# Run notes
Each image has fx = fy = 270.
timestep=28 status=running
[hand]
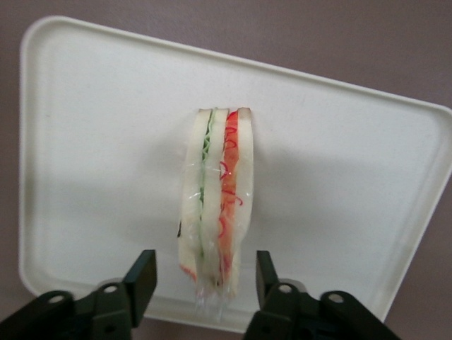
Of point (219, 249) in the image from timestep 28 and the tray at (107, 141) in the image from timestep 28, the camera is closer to point (219, 249) in the image from timestep 28.
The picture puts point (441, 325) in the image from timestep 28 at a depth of 12.0 inches.
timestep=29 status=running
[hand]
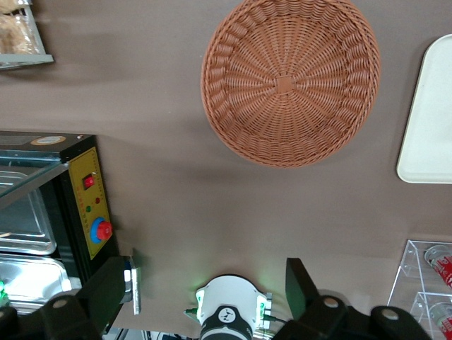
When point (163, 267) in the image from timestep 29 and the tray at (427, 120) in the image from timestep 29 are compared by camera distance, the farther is point (163, 267) in the image from timestep 29.
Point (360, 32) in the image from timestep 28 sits 8.8 inches from the camera.
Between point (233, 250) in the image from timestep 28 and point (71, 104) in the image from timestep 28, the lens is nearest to point (233, 250) in the image from timestep 28.
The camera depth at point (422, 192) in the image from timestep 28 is 10.3 inches.
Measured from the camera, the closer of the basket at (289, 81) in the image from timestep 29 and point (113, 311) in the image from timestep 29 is point (113, 311) in the image from timestep 29.
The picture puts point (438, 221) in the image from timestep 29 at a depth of 23.0 inches.
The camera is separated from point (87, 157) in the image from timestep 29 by 22.1 inches.
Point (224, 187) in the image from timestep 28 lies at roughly 7.3 inches from the camera.
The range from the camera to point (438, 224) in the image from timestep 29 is 23.1 inches.
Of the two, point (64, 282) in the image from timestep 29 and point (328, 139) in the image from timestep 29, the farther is point (64, 282) in the image from timestep 29.
